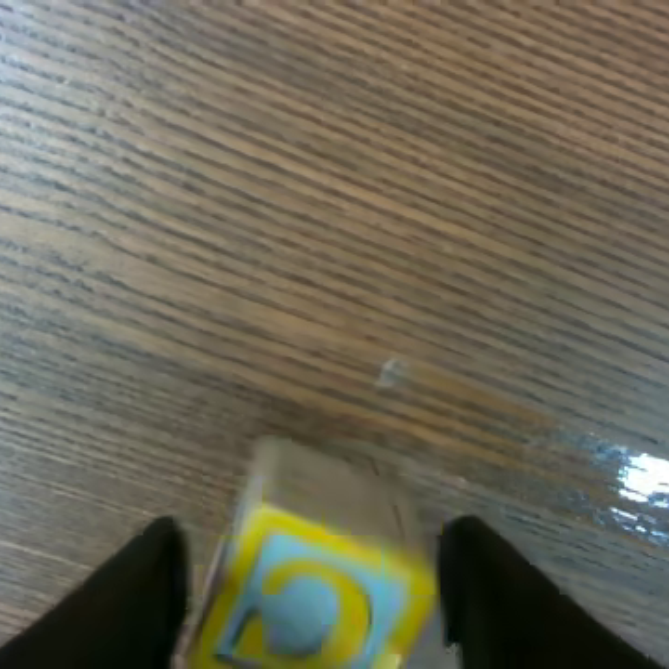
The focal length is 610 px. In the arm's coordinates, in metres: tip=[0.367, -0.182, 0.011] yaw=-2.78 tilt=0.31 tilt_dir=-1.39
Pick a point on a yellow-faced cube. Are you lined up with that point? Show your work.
Yellow-faced cube: pixel (313, 599)
Where the gripper would land: (318, 549)
Error right in the picture ~ -0.001 m
Error up in the picture ~ -0.004 m
Picture right, in the arm's axes = (cos(yaw), sin(yaw)) = (cos(-2.78), sin(-2.78)) = (-0.935, -0.354)
Picture up, in the arm's axes = (-sin(yaw), cos(yaw)) = (0.354, -0.935)
Move = error right * picture right + error up * picture up = -0.001 * (-0.935, -0.354) + (-0.004) * (0.354, -0.935) = (0.000, 0.004) m
Goal = tip + move = (0.367, -0.182) + (0.000, 0.004) = (0.367, -0.178) m
Distance to move = sqrt(0.000**2 + 0.004**2) = 0.004 m
Lined up (within 0.02 m)? 0.004 < 0.02, so yes
